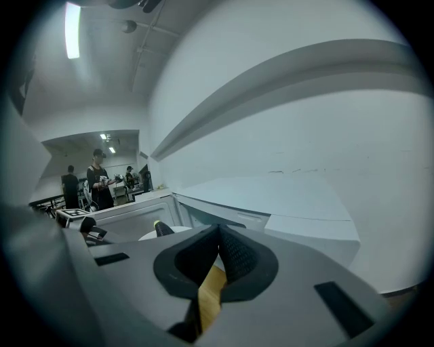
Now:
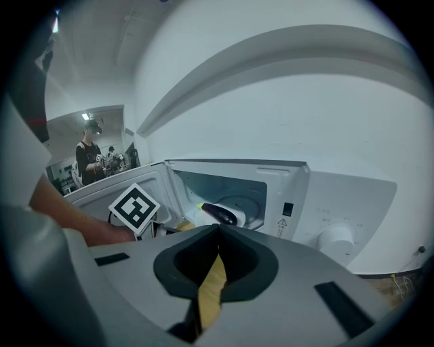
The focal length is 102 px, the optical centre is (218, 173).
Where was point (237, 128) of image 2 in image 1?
[240, 158]
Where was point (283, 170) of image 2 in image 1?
[255, 218]
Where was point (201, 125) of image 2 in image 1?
[208, 154]
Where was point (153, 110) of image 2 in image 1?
[166, 138]
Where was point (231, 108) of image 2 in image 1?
[234, 139]
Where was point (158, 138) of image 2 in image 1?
[170, 163]
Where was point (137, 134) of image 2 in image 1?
[151, 157]
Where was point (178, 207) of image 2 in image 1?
hidden
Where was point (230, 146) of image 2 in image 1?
[234, 174]
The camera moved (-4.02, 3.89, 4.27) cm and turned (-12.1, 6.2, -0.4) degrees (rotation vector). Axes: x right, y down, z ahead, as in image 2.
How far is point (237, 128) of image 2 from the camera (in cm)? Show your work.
In image 1: (240, 158)
Lens distortion: small
Without the rotation = (240, 158) rotated by (12.1, -6.2, 0.4) degrees = (230, 136)
Shift in y = 136 - 128 = 8 px, too small to triangulate
Depth by eye: about 59.3 cm
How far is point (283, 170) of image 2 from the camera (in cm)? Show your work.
In image 1: (255, 218)
Lens distortion: too large to triangulate
Depth by eye: about 11.2 cm
